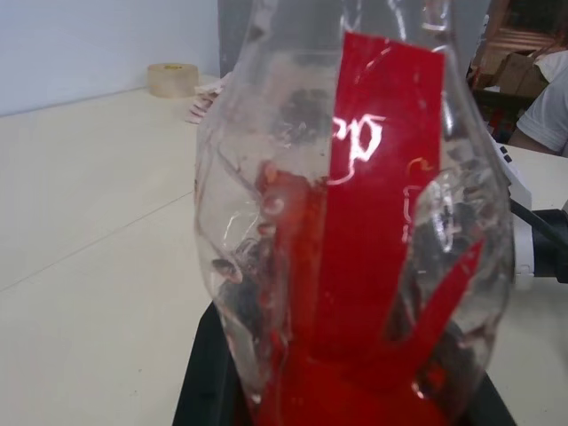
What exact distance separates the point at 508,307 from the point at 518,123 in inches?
39.83

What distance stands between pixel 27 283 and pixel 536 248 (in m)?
0.369

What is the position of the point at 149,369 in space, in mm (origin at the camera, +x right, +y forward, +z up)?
(-82, 212, -95)

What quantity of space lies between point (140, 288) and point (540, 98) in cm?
116.9

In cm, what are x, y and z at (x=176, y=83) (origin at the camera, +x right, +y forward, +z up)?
(-21.3, 68.4, 25.7)

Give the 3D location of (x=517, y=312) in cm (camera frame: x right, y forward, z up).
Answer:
(17.3, 25.6, -7.3)

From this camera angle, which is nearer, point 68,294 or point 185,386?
point 185,386

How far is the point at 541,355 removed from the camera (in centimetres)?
23.6

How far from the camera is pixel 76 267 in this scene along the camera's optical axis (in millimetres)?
279

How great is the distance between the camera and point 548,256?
236 millimetres

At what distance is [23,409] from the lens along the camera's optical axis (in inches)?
7.43

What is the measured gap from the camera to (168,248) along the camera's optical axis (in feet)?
1.000

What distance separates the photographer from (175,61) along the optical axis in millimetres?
778

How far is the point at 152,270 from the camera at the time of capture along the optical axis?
0.282 m

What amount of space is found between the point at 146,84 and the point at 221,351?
2.596 feet

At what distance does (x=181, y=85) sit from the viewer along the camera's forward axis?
2.257 ft

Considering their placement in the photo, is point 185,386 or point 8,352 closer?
point 185,386

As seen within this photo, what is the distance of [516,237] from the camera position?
0.236 meters

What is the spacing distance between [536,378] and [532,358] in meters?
0.014
